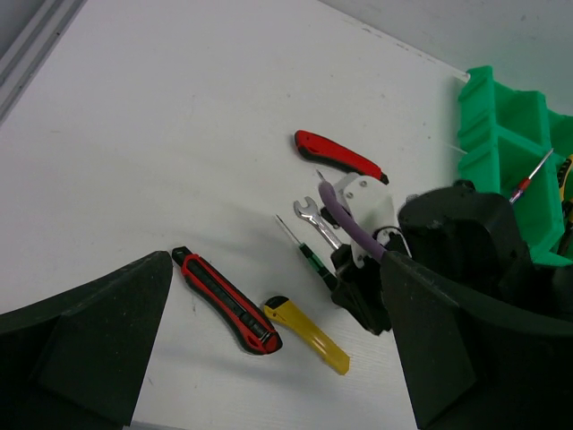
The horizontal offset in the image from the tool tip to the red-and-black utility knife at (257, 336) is 3 centimeters left.
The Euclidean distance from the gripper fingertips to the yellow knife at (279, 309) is 26 centimeters.
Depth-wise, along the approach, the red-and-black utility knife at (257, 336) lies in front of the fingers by 6 centimeters.
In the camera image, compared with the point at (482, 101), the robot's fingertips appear lower.
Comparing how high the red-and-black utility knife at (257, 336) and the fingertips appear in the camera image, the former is lower.
